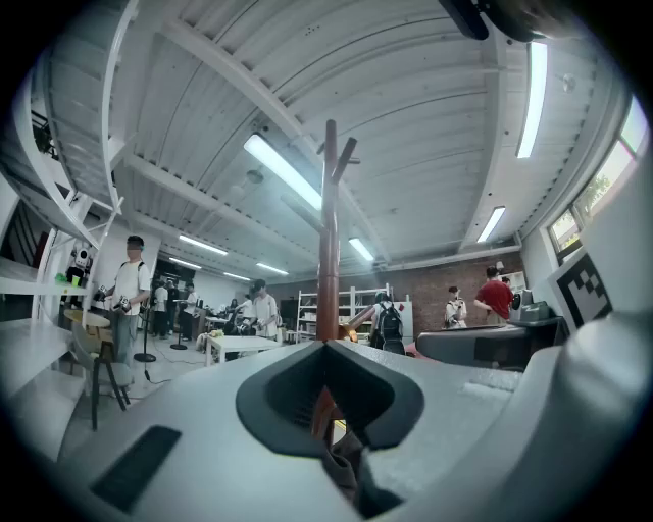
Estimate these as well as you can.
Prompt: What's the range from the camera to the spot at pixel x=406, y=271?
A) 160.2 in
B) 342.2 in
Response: A) 160.2 in

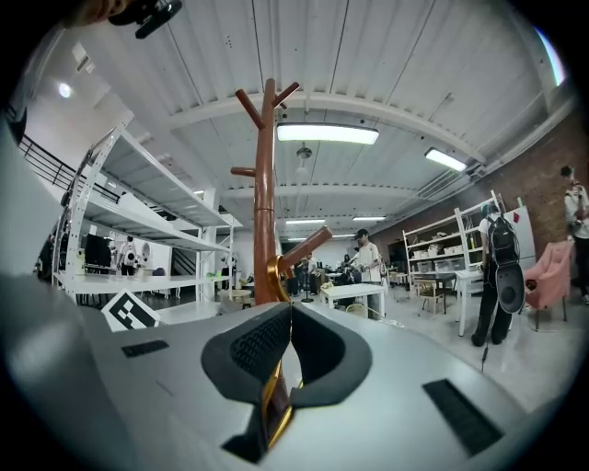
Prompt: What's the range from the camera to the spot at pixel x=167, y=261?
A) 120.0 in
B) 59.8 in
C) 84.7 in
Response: A) 120.0 in

